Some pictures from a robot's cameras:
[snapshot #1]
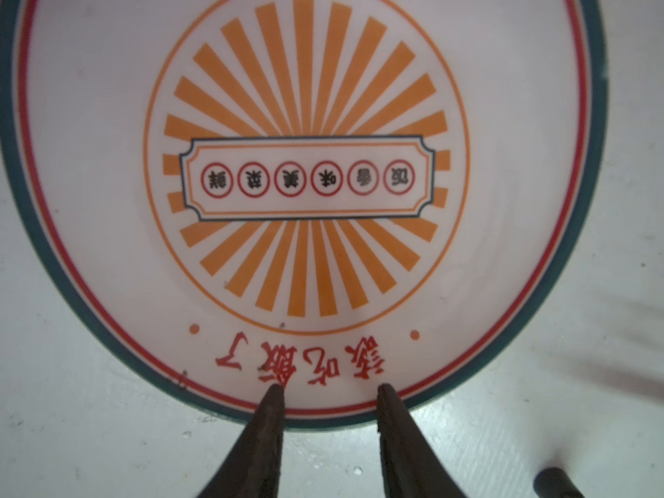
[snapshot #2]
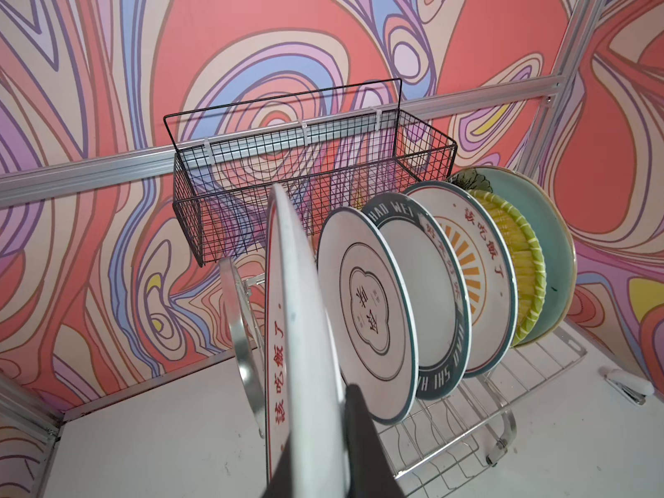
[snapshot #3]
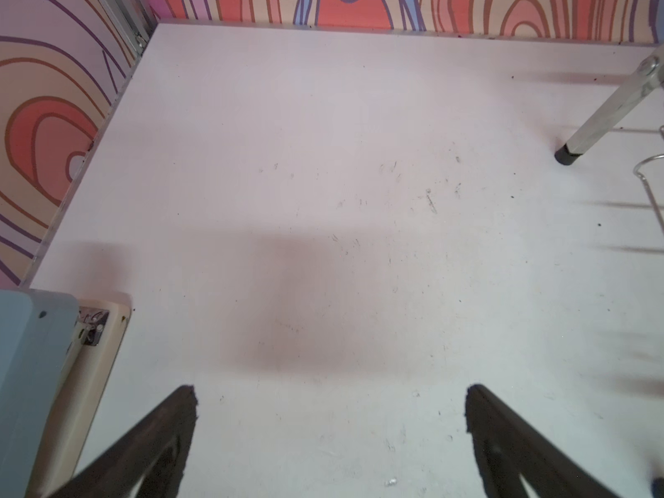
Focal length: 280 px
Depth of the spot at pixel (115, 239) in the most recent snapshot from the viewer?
0.225 m.
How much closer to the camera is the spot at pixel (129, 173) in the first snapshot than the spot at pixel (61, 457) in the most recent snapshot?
0.062 m.
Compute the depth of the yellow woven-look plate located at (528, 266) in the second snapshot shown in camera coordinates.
0.276 m.
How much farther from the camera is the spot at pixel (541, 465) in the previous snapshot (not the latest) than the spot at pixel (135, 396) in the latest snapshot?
0.301 m.
